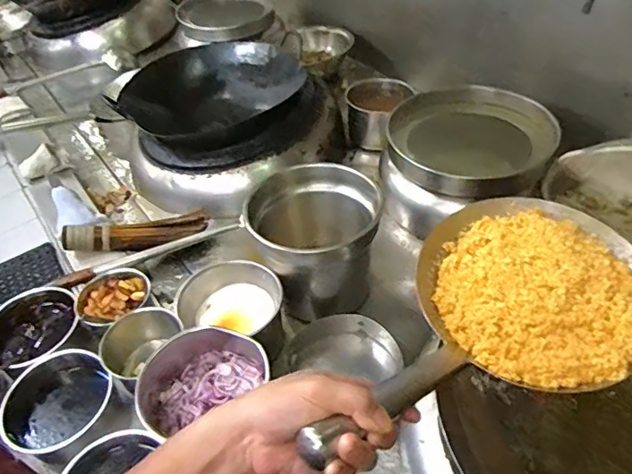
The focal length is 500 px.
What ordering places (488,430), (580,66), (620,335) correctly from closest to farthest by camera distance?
(620,335) < (488,430) < (580,66)

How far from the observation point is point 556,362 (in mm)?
473

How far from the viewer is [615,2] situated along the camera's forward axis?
95.6cm

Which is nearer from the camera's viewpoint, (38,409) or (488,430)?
(488,430)

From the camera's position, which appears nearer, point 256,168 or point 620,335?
point 620,335

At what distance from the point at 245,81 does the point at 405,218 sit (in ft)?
2.029

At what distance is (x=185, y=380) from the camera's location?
29.61 inches

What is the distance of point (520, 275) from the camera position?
0.517 metres

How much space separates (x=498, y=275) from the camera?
525mm

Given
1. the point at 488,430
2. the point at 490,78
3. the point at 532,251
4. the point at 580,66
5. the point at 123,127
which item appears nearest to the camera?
the point at 532,251

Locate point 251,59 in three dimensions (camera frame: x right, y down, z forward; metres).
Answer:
(-0.175, -0.487, 1.368)

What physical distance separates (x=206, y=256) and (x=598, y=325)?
781 mm

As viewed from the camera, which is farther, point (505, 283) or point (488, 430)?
point (488, 430)

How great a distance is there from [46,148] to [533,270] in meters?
1.165

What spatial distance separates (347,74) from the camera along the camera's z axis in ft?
5.051

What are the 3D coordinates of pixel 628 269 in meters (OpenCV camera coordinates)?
(0.331, 0.035, 0.529)

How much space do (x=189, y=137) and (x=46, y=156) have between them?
39.6cm

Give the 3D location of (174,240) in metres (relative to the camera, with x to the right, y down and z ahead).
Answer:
(-0.289, 0.006, 1.017)

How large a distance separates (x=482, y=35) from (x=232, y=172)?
27.92 inches

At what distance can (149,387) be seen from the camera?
0.733 m

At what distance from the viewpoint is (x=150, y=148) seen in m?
1.184

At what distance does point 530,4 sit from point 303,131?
0.574 m

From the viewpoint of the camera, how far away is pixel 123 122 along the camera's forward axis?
4.682 ft
